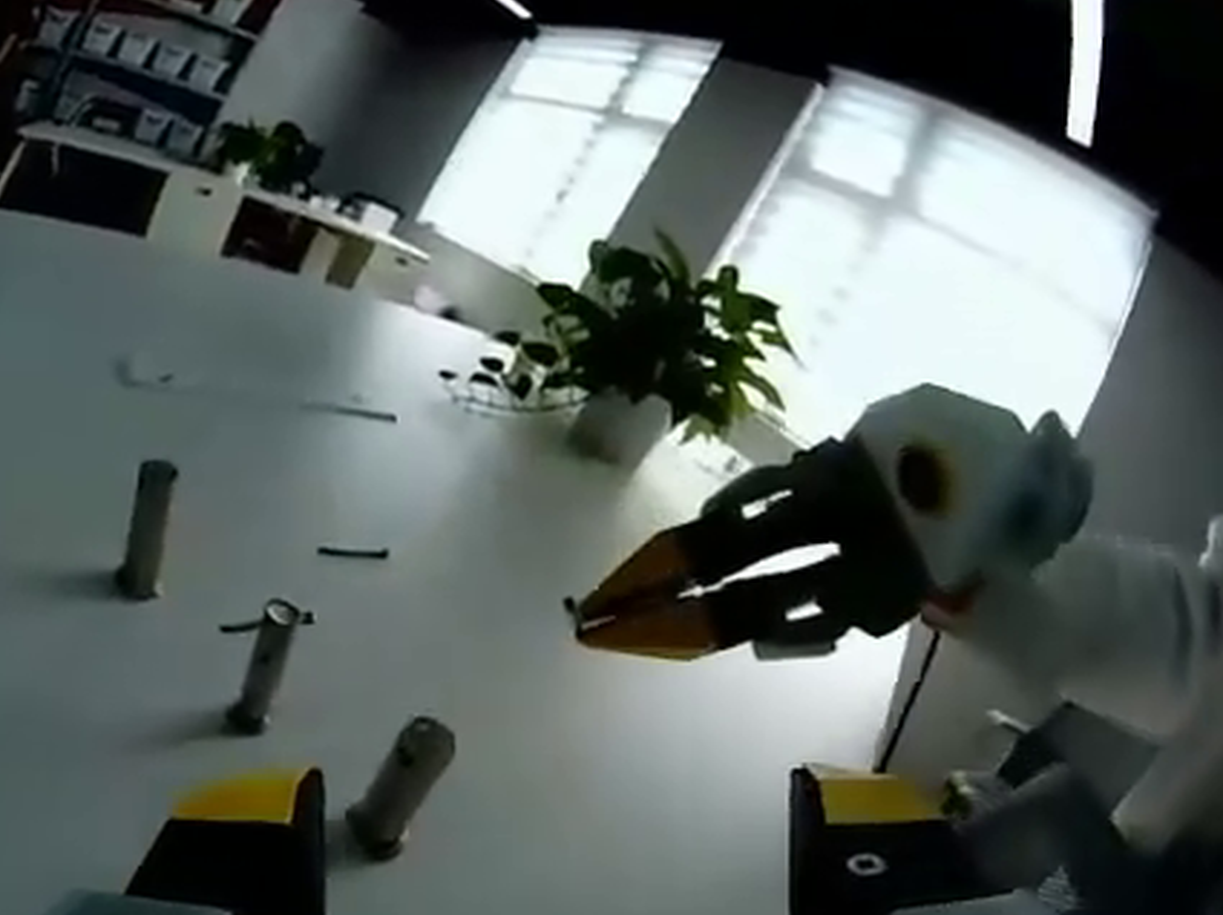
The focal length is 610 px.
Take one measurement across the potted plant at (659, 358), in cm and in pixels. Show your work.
True size: about 37.1 cm
Edges: (547, 286), (743, 412)
Size in the image = sqrt((743 - 547)^2 + (412 - 286)^2) = 233 px
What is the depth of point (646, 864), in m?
0.262
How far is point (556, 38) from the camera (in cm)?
338.7
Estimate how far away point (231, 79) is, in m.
3.479
